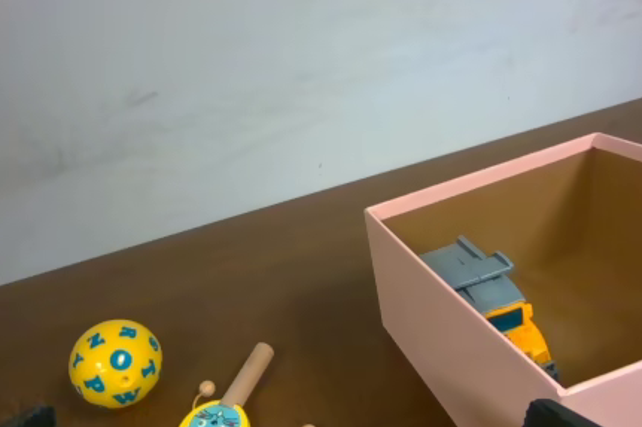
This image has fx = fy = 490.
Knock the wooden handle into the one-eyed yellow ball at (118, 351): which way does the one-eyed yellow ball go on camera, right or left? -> Left
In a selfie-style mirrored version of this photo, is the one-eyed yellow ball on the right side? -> Yes
